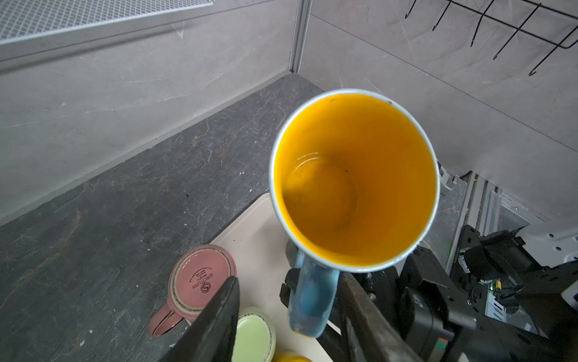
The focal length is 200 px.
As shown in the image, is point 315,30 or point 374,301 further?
point 315,30

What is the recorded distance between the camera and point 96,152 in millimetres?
460

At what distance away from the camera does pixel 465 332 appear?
0.101 metres

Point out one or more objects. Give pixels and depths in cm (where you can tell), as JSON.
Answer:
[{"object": "green mug", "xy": [253, 335], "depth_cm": 25.7}, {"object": "pink mug", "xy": [200, 279], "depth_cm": 27.2}, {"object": "handle", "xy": [312, 298], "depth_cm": 9.9}, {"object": "empty mug", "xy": [353, 179]}]

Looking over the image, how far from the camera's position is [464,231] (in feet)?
1.659

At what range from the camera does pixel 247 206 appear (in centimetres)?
46.6

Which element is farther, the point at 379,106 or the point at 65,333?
the point at 65,333

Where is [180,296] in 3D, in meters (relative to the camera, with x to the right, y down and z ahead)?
(-0.136, 0.146, 0.252)

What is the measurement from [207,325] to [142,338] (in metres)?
0.378

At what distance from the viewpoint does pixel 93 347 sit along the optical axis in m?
0.303

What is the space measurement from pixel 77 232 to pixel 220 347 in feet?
1.598

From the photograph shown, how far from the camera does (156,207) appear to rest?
0.433 meters

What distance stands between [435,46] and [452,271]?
1.756 feet

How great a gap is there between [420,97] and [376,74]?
15.5cm

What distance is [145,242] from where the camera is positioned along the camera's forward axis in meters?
0.393

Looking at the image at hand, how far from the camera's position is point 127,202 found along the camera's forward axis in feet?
1.407

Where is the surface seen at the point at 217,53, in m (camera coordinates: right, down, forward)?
(-0.199, -0.303, 0.558)
